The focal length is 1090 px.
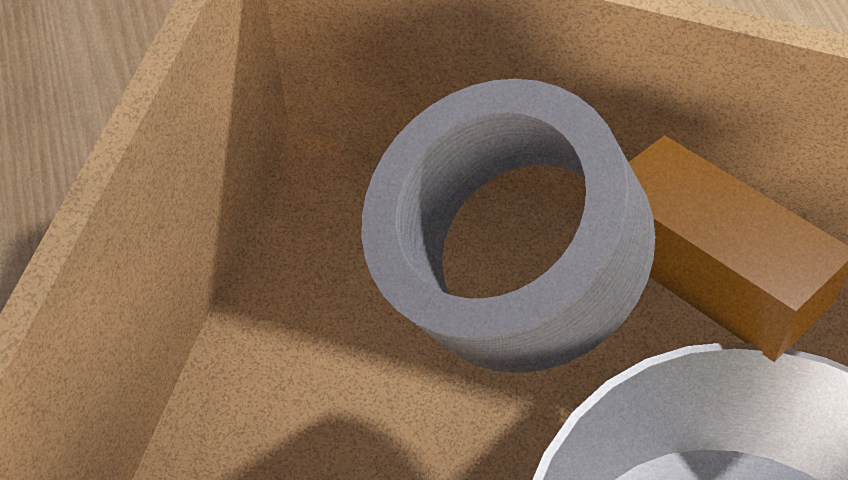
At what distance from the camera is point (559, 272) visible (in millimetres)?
386

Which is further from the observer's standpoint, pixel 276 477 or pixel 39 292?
pixel 276 477

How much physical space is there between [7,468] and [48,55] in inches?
13.25

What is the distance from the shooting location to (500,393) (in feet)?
1.80

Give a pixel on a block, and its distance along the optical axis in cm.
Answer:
(736, 250), 42.3 cm

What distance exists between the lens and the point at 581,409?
1.265ft

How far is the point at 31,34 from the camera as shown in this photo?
668 millimetres

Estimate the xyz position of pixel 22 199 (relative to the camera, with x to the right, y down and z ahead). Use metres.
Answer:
(-0.225, -0.023, 0.610)

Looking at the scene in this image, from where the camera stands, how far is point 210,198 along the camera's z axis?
52.8 centimetres

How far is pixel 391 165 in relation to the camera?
0.43m

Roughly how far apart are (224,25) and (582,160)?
18.3 centimetres

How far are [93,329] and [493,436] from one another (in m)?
0.20

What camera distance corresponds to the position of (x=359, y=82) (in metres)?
0.56

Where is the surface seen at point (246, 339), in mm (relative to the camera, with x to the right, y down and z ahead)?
(-92, 52, 564)

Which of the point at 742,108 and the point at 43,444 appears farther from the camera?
the point at 742,108

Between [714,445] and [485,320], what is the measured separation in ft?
0.40

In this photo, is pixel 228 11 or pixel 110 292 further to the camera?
pixel 228 11

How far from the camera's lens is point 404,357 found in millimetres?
560
